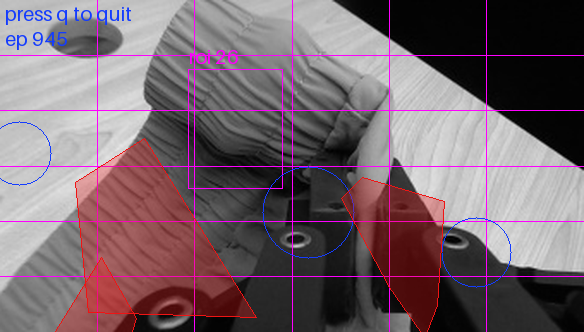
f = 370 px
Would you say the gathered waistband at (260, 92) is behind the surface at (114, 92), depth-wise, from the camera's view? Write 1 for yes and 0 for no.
0
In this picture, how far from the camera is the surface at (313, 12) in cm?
39.9
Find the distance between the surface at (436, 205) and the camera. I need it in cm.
27.8
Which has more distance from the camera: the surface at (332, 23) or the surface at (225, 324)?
surface at (332, 23)
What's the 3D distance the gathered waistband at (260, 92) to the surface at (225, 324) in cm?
6.6
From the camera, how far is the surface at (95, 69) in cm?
27.6
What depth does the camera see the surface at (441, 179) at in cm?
29.6
